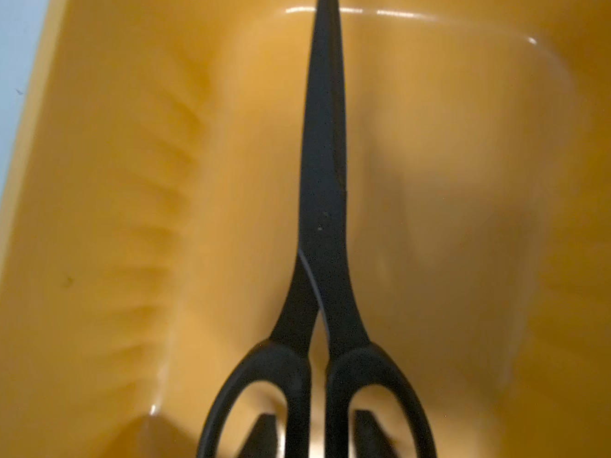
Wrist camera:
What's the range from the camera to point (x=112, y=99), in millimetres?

Approximately 99 mm

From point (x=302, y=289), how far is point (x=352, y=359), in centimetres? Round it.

Approximately 2 cm

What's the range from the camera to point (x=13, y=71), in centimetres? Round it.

Approximately 18 cm

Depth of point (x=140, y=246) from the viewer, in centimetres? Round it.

Approximately 12 cm

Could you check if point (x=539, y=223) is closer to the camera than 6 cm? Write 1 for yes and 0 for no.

0

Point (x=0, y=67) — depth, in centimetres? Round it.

Approximately 18 cm

